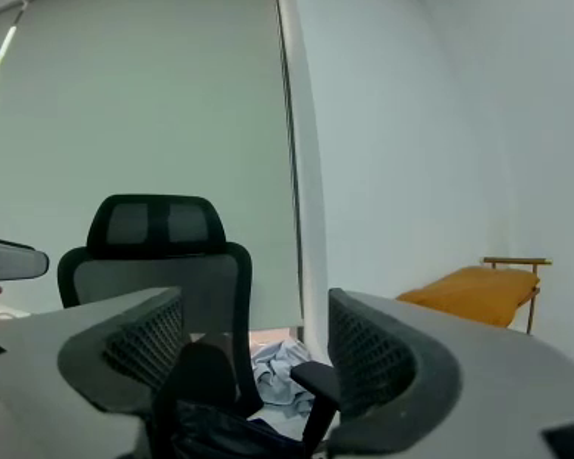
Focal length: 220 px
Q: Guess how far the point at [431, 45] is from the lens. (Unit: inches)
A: 39.1in
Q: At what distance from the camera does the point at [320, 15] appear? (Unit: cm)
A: 74.7cm
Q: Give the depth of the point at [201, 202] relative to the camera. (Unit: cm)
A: 62.1cm
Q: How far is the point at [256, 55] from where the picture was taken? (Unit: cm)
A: 88.9cm
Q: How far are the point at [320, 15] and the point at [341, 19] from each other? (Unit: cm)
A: 11.5cm
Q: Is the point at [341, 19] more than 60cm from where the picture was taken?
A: yes
